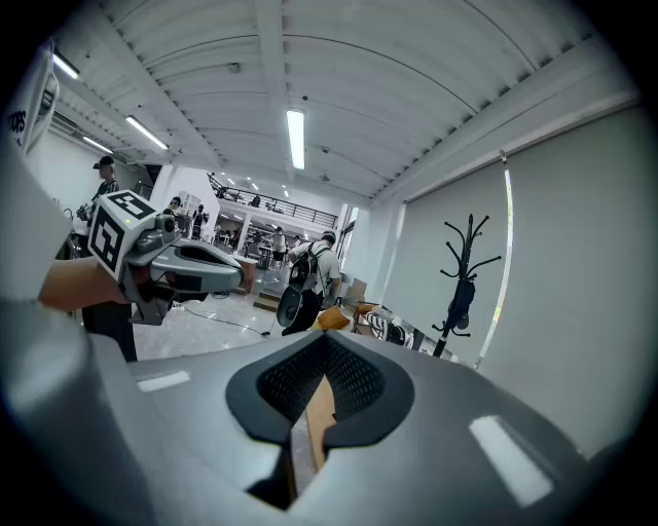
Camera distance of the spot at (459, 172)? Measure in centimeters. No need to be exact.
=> 132
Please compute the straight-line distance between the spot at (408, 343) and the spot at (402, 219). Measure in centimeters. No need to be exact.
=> 200
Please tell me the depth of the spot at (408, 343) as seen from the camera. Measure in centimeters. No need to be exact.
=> 144
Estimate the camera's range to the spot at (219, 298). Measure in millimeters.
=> 2534
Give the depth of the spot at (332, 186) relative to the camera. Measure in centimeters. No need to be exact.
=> 349
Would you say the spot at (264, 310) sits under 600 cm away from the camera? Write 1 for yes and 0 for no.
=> 1
